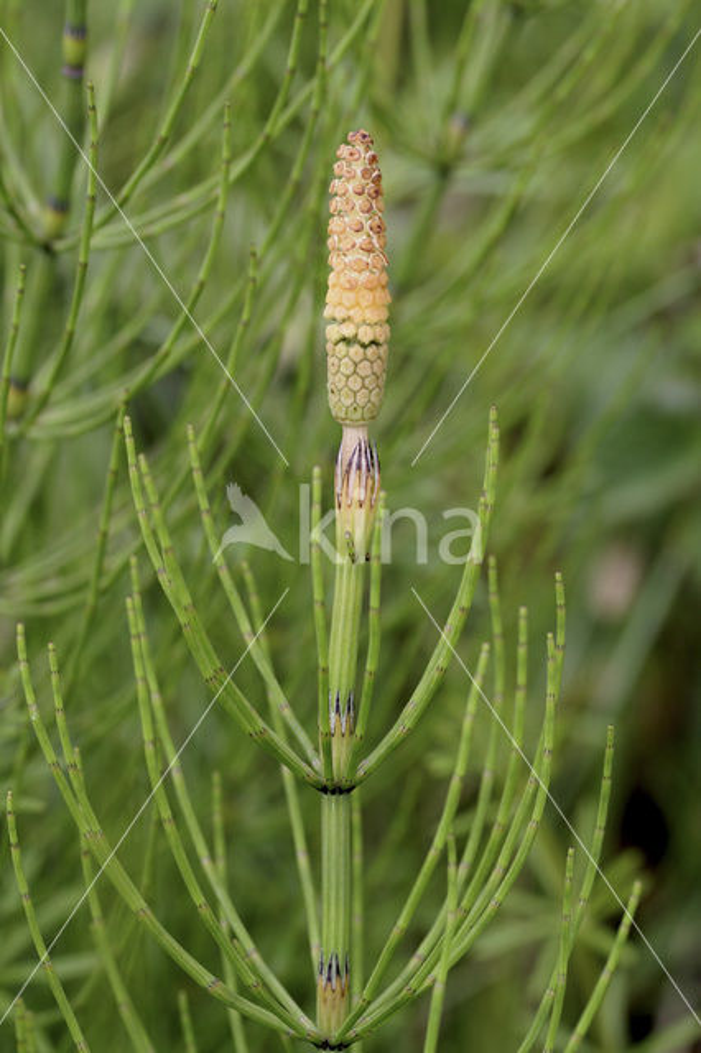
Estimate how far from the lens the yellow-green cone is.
About 0.158 metres.
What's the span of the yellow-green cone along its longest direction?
About 0.025 metres.
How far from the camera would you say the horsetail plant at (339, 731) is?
About 0.167 metres.
